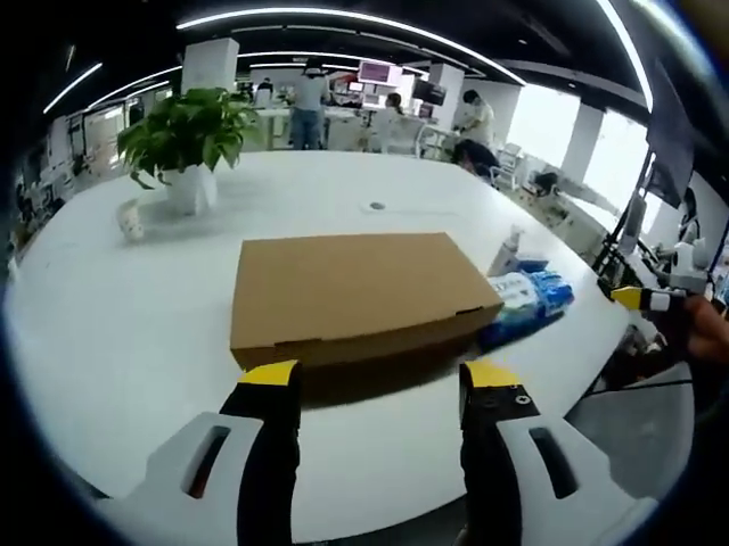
i need the depth for the brown cardboard shoe box at pixel x=353, y=294
In m, please.
=> 0.235 m.
Depth-wise, which is further back, the spot at x=285, y=156 or the spot at x=539, y=188?
=> The spot at x=539, y=188.
distance the brown cardboard shoe box at pixel x=353, y=294 and the spot at x=393, y=221
In m, please.
=> 0.354 m.
What depth would a depth sensor at the camera report for the spot at x=223, y=118? In m, please.
=> 0.384 m.
How much more depth does the spot at x=545, y=120 have than the spot at x=248, y=283? In m, please.
=> 3.240 m.
